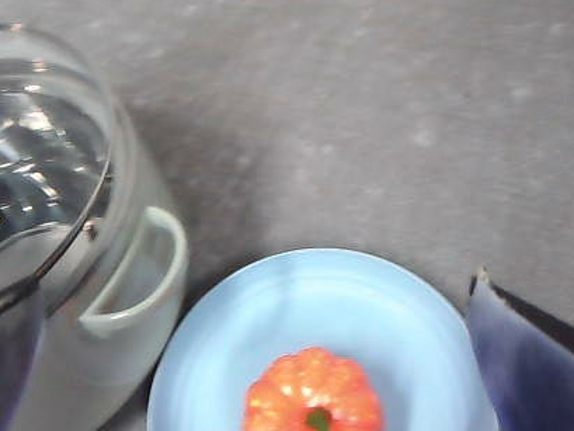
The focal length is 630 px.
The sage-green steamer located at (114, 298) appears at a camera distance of 32.7cm.
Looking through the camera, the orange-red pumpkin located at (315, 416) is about 33.5cm away.
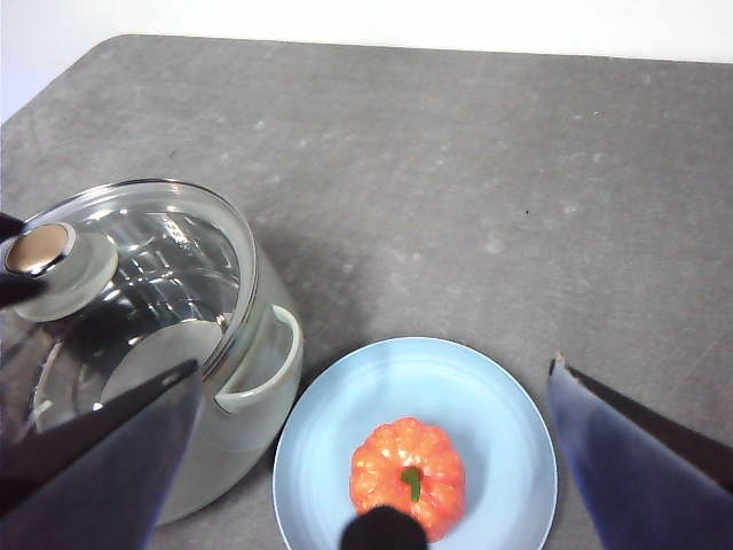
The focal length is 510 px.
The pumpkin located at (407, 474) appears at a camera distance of 32.7cm.
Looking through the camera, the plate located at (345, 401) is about 42.0cm away.
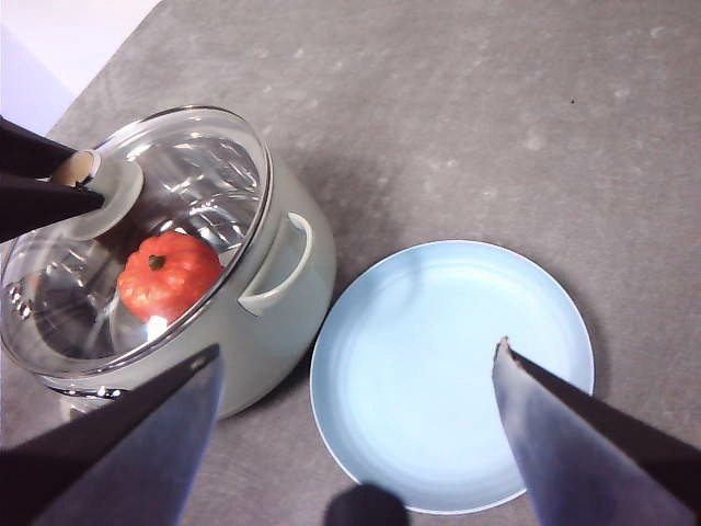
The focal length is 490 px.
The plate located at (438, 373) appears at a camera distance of 36.8cm.
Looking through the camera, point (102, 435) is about 6.8cm away.
